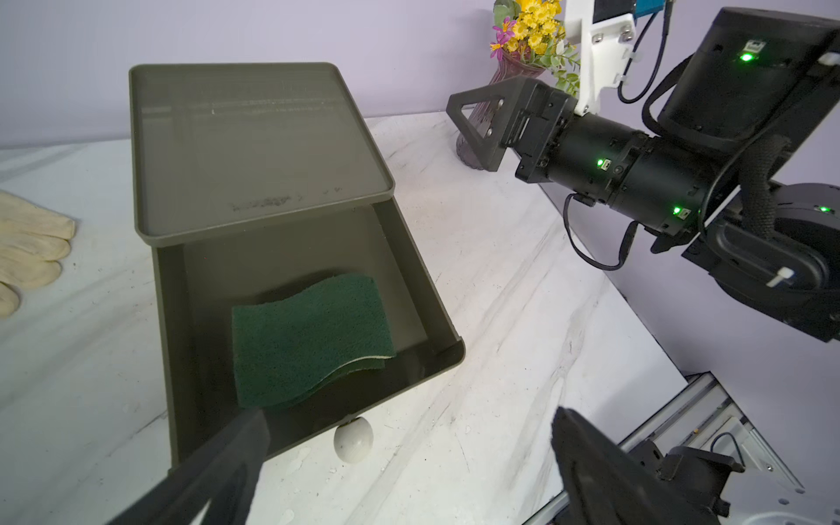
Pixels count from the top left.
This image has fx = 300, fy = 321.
On screen, is the round pale knob positioned down or up compared with the sponge?
down

if the gripper shifts left, is it moving toward the round pale knob? Write 1 for yes and 0 for no.
1

So in this frame, is the sponge off to the left or the right of the gripper?
left

Is a 6cm forward movement of the gripper going to undershoot the sponge with the fingertips? Write 1 for yes and 0 for no.
1

